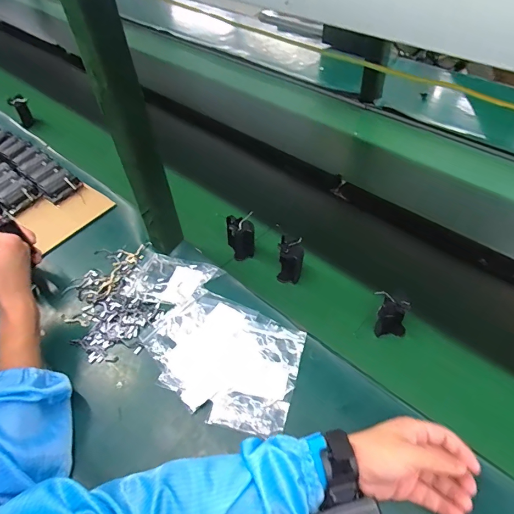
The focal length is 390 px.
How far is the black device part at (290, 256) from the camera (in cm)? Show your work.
Edge pixels: (298, 237), (292, 284)
Physical size ≈ 7.8 cm
Apparent size = √((298 − 292)² + (284 − 237)²) = 47 px
Distance = focal length × physical size ÷ apparent size = 390 × 7.8 ÷ 47 = 64.7 cm
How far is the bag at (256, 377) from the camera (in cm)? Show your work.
Edge pixels: (273, 319), (242, 432)
Physical size ≈ 16.2 cm
Apparent size = √((273 − 242)² + (432 − 319)²) = 117 px
Distance = focal length × physical size ÷ apparent size = 390 × 16.2 ÷ 117 = 54.0 cm
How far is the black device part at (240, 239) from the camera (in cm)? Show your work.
Edge pixels: (232, 215), (240, 261)
Physical size ≈ 8.2 cm
Apparent size = √((240 − 232)² + (261 − 215)²) = 47 px
Distance = focal length × physical size ÷ apparent size = 390 × 8.2 ÷ 47 = 68.0 cm
